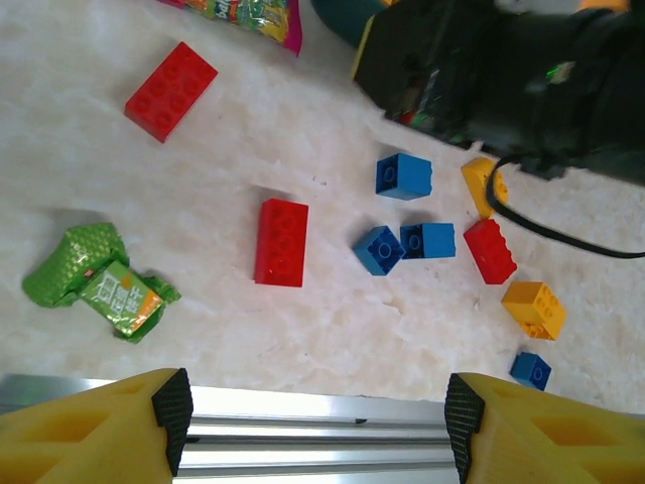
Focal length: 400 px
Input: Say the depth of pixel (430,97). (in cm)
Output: 16.7 cm.
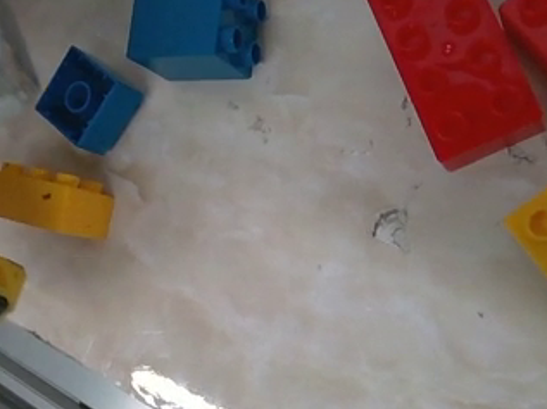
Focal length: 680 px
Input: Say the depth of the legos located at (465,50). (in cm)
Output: 22.3 cm.
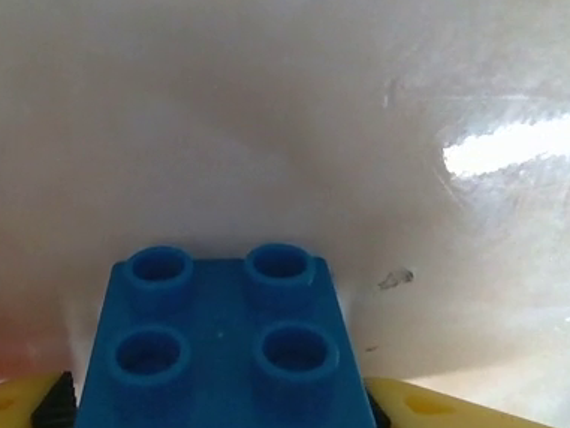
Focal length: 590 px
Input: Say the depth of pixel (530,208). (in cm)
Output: 8.9 cm.
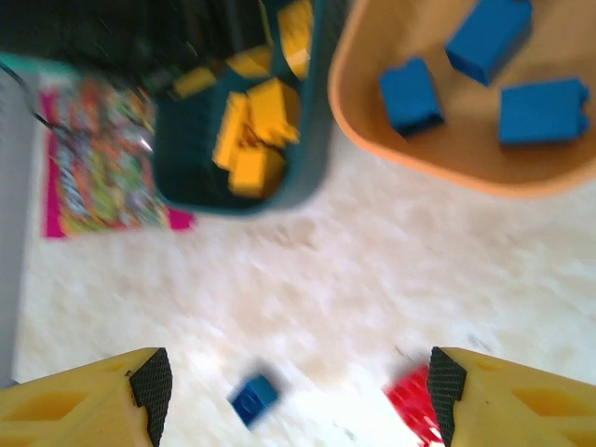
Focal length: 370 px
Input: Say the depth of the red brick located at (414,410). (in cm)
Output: 24.5 cm.
